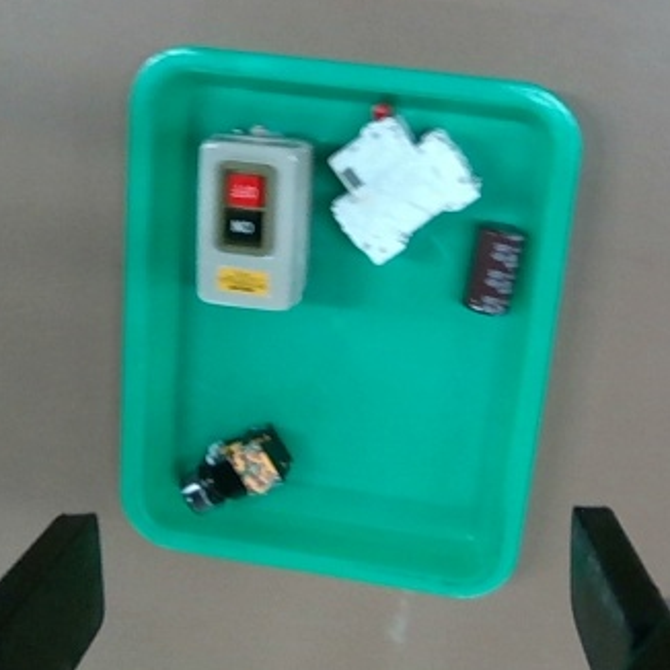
Quick check: the white breaker wider than 10 cm? (yes/no)
no
Any idea how wide the green tray is?
26.3 cm
Give the depth of the green tray relative to the camera.
53.8 cm
Could you work out the distance between the grey switch box at (251, 225) and the white breaker at (395, 185)?
8.4 cm
